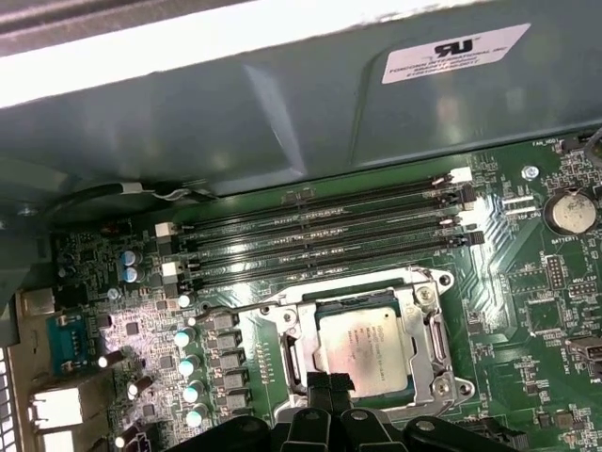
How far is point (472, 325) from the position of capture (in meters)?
0.188

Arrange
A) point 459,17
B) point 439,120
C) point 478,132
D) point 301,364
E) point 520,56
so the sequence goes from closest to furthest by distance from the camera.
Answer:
point 459,17 < point 520,56 < point 439,120 < point 478,132 < point 301,364

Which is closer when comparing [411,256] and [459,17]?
[459,17]

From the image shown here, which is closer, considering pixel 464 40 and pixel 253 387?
pixel 464 40

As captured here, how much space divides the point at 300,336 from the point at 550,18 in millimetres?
158

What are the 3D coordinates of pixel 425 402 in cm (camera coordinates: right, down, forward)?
(6.2, 8.4, 18.3)

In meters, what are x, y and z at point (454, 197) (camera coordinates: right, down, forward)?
(0.074, -0.016, 0.178)

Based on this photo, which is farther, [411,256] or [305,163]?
[411,256]

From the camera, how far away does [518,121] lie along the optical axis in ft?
0.519

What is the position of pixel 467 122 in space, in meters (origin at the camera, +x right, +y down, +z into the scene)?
(0.066, -0.043, 0.145)

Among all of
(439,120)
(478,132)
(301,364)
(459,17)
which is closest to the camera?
(459,17)

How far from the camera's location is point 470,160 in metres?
0.191

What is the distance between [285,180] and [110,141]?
0.320 feet

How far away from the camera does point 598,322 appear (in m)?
0.183

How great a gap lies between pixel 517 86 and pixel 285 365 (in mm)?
154

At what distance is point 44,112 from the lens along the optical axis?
0.086 metres

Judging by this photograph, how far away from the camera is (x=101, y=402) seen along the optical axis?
191 millimetres

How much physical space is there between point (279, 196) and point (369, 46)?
0.126m

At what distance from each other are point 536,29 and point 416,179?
0.112 m

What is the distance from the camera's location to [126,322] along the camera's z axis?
204mm

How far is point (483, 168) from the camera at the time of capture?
191 millimetres

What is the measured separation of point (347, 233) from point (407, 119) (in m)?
0.077

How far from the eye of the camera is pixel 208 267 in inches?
7.81
